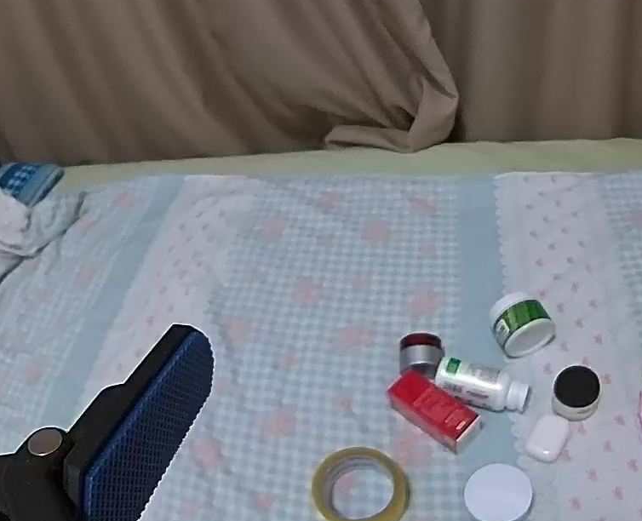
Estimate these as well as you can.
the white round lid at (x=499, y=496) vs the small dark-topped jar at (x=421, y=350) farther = the small dark-topped jar
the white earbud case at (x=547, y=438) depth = 58 cm
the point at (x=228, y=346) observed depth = 80 cm
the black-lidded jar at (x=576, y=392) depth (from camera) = 56 cm
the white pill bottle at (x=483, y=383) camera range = 60 cm
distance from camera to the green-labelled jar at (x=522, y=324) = 63 cm
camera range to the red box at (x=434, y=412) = 59 cm
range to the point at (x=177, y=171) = 113 cm
